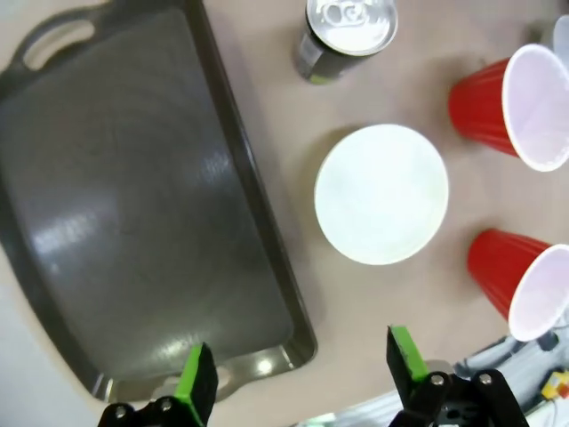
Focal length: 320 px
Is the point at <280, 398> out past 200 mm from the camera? yep
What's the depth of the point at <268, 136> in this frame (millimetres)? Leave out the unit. 269
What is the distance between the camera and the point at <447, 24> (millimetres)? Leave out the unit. 266
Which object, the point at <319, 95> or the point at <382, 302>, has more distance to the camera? point at <382, 302>
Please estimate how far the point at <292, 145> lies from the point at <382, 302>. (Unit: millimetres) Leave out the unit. 200
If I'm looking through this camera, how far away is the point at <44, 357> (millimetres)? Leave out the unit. 296
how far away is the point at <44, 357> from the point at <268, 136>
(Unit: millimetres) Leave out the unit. 367
